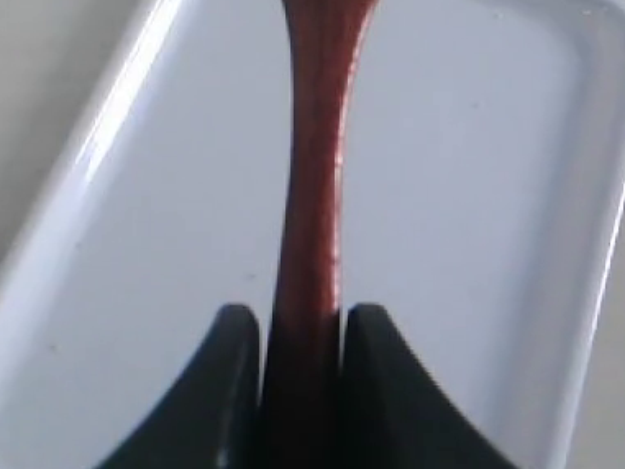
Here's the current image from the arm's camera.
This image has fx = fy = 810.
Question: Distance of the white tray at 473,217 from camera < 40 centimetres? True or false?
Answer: true

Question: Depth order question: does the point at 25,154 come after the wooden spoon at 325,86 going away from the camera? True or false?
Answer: true

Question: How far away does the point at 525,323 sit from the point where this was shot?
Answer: 0.29 metres

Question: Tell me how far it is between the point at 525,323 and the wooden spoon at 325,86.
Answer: 0.21 metres

